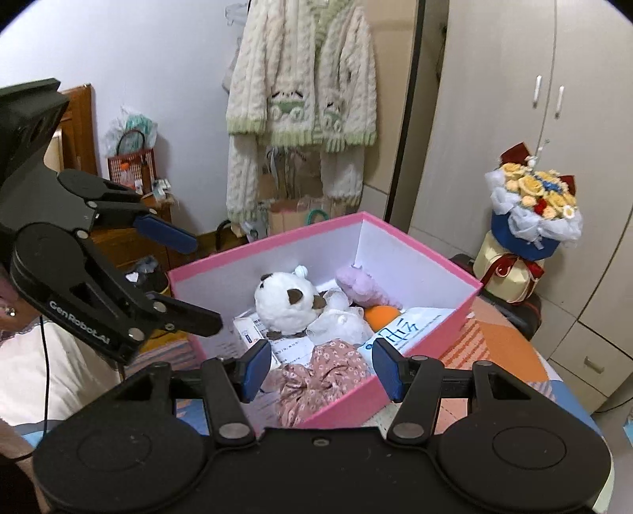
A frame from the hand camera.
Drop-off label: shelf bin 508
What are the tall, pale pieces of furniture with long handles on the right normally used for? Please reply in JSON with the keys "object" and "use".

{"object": "wardrobe", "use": "storing clothes and other belongings"}

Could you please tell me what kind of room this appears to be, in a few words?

A bedroom

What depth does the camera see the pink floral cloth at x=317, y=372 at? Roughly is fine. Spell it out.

two hundred eighty-five millimetres

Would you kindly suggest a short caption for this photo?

Robot gripper reaching toward a pink box of soft toys

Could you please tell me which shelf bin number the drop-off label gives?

The label gives shelf bin 508.

